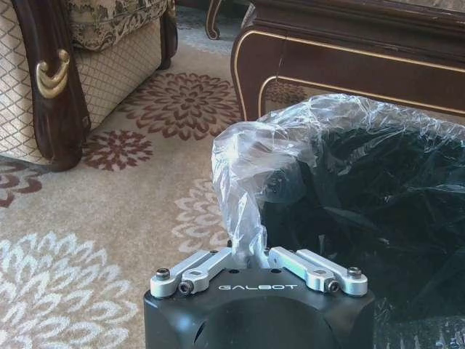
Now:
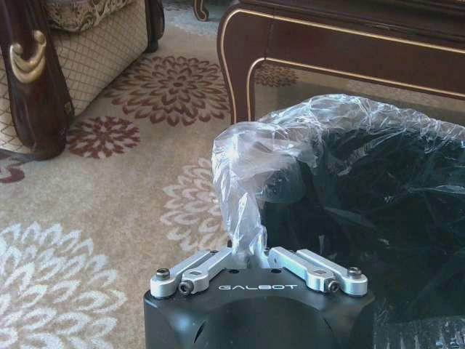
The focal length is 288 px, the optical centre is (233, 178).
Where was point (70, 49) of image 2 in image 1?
[89, 67]
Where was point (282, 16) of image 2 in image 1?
[294, 37]
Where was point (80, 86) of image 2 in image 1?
[97, 101]
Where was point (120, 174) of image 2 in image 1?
[133, 186]
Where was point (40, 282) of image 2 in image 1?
[54, 291]
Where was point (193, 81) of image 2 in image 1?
[204, 97]
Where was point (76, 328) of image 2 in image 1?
[89, 338]
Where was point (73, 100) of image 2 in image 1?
[90, 114]
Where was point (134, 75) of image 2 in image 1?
[148, 90]
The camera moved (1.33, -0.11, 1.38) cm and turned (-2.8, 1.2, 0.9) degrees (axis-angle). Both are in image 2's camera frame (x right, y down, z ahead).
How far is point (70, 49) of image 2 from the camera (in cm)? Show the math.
Same point in image 1: (89, 67)
Lens distortion: small
With the camera's turn undone = (89, 67) rotated by (2.8, -1.2, -0.9) degrees = (76, 52)
Disparity in x = 76 - 70 = 6 px, too small to triangulate
Depth by eye ≈ 76.7 cm
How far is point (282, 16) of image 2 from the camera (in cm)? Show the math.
Same point in image 1: (294, 37)
Lens distortion: small
With the camera's turn undone = (294, 37) rotated by (2.8, -1.2, -0.9) degrees = (287, 19)
Disparity in x = 287 - 282 = 5 px, too small to triangulate
Depth by eye ≈ 61.8 cm
